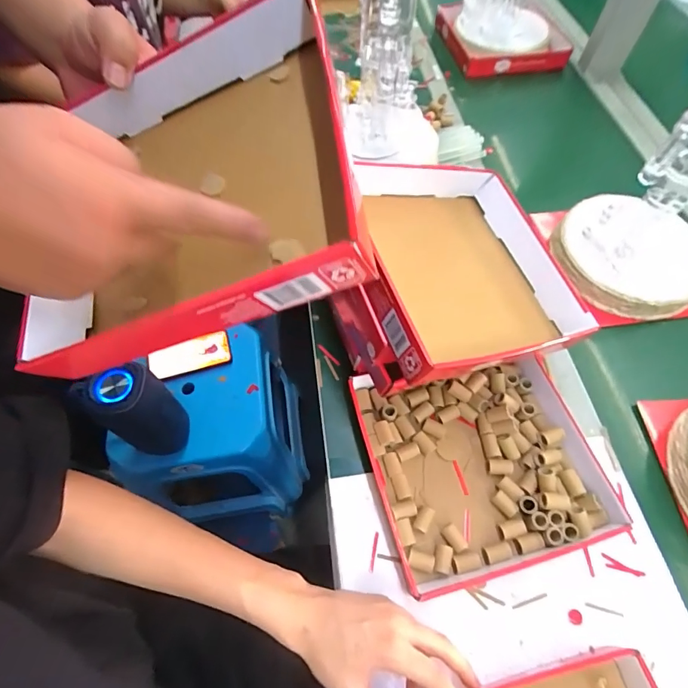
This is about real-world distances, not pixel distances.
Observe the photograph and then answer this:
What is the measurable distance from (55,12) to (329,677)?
58.4cm

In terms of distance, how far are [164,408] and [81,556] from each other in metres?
0.300

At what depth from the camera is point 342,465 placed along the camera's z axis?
479 mm

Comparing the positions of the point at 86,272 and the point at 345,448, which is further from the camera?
the point at 345,448

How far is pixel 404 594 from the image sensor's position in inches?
16.39

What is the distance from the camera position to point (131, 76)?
12.45 inches

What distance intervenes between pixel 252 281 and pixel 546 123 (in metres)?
1.211

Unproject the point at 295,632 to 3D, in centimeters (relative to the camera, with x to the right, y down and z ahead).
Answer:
(-4.3, 25.5, 36.0)

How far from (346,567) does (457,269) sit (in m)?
0.388

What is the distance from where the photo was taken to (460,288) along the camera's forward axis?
22.08 inches

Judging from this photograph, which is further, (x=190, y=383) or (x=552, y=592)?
(x=190, y=383)

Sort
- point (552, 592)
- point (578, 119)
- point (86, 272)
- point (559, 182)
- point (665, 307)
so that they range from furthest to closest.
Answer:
point (559, 182), point (578, 119), point (665, 307), point (552, 592), point (86, 272)

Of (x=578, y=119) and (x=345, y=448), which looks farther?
(x=578, y=119)

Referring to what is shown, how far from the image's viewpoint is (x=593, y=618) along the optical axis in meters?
0.405

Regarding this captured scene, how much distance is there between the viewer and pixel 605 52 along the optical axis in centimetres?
85.8

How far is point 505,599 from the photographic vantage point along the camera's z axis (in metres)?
0.414

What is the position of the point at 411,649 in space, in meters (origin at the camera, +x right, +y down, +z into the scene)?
(0.056, 0.256, 0.342)

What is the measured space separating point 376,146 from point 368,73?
0.102 m

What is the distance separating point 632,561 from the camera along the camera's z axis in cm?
43.1

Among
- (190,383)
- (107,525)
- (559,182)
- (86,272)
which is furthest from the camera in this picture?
(559,182)

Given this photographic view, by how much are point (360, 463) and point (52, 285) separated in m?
0.357

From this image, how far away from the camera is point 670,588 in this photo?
0.424 m

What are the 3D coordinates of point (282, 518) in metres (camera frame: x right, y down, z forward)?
(-0.172, 0.484, 1.132)
